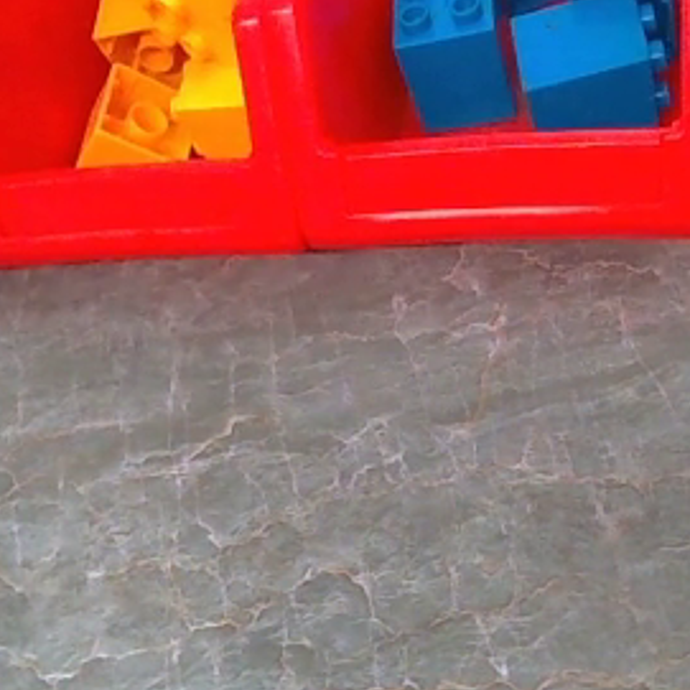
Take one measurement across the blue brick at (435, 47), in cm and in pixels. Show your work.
Physical span ≈ 3.1 cm
Opposite edges: (398, 54), (496, 37)
Apparent span = √((496 − 398)² + (54 − 37)²) = 99 px
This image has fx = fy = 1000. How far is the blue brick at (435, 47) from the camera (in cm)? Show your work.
Distance from the camera = focal length × physical span / apparent span = 1000 × 3.1 / 99 = 31.3 cm
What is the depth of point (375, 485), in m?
0.289
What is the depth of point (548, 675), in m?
0.254
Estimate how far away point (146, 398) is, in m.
0.323
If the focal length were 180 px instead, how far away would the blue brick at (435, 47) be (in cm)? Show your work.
Distance from the camera = focal length × physical span / apparent span = 180 × 3.1 / 99 = 5.6 cm
